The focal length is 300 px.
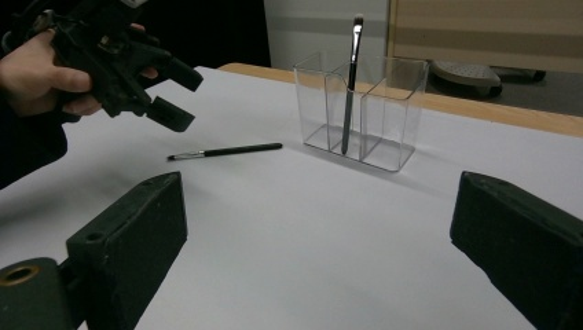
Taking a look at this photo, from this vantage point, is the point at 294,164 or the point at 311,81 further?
the point at 294,164

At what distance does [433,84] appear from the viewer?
185.4 centimetres

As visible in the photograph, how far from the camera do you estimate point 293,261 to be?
9.64 inches

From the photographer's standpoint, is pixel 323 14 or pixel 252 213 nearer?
pixel 252 213

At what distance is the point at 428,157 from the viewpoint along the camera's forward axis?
1.094 feet

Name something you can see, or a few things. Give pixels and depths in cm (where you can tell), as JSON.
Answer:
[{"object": "standing brush", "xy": [351, 83]}, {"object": "organizer", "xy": [385, 124], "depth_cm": 29.2}]

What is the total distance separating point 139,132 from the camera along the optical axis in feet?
1.529

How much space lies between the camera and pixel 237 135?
42.3cm

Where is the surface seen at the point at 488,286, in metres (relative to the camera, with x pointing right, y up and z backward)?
(0.140, -0.086, -0.210)

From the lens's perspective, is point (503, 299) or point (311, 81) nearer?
point (503, 299)

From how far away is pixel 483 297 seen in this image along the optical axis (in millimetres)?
204

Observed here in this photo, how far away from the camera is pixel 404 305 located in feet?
0.676

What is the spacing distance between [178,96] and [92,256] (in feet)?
1.838

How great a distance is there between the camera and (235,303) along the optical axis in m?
0.222

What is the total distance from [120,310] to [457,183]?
309 millimetres

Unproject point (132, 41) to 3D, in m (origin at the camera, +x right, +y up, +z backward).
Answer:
(-0.160, 0.124, -0.300)

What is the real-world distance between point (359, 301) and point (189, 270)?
14.0 cm

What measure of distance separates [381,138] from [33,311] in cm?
29.4
